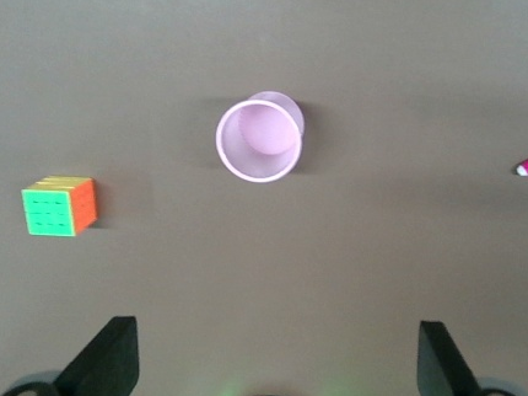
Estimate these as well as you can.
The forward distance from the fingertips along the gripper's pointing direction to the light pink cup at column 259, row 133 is 44 cm.
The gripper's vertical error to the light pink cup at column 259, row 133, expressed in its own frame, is 7 cm up.
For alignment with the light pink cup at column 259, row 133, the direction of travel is left.
